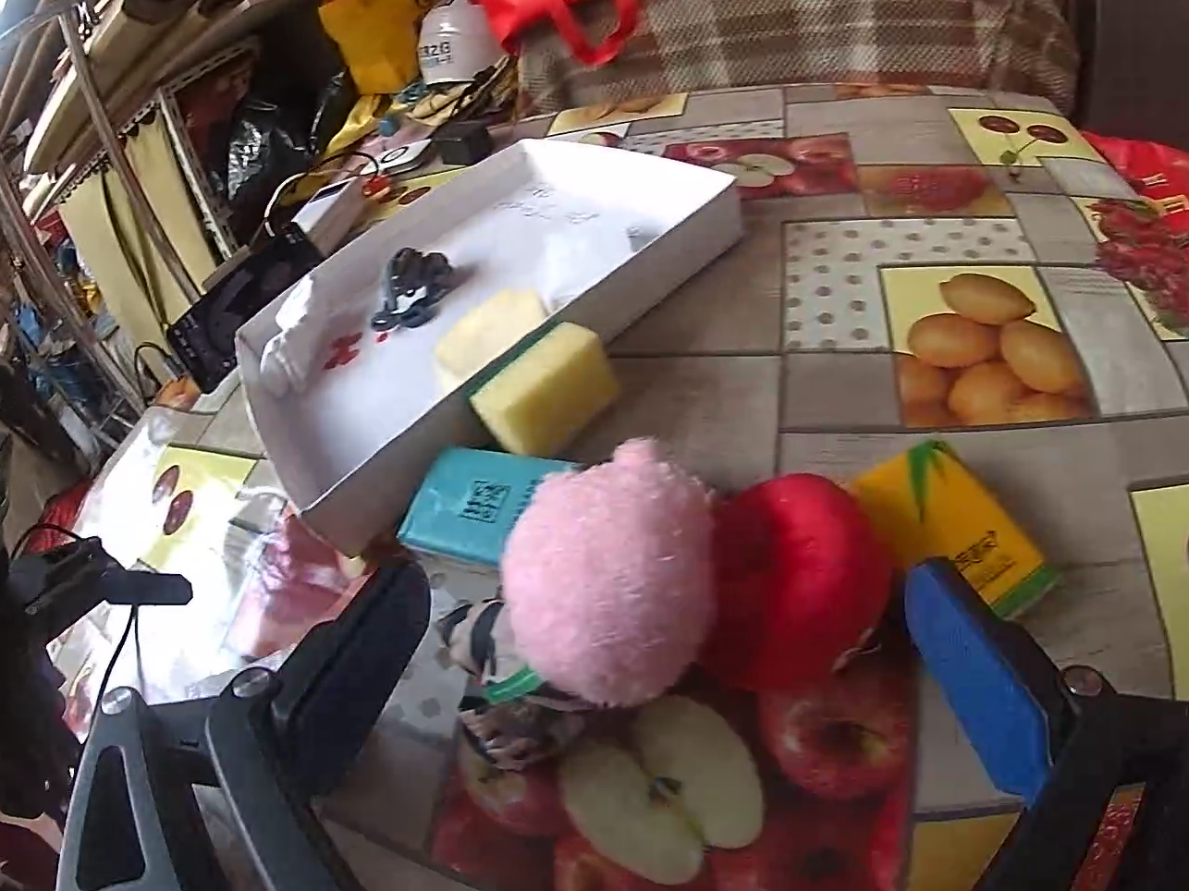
- The yellow-green sponge at (545, 389) — how wide is it in reality? In m, please. Answer in a sentence.
- The yellow-green sponge at (545, 389) is roughly 0.04 m across.
- Which of the yellow-green sponge at (545, 389) and the yellow tissue pack at (962, 518) is the camera farther from? Answer in a sentence.
- Out of the yellow-green sponge at (545, 389) and the yellow tissue pack at (962, 518), the one further from the camera is the yellow-green sponge.
- Identify the one closer to the camera: the teal pack at (481, 505) or the red plush apple at (804, 574). Answer in a sentence.
- Of the teal pack at (481, 505) and the red plush apple at (804, 574), nearest the camera position is the red plush apple.
- Please tell me the depth of the pink plush ball at (610, 565) as seen from the camera. In m, please. Answer in a sentence.
- The distance between the lens and the pink plush ball at (610, 565) is 0.13 m.
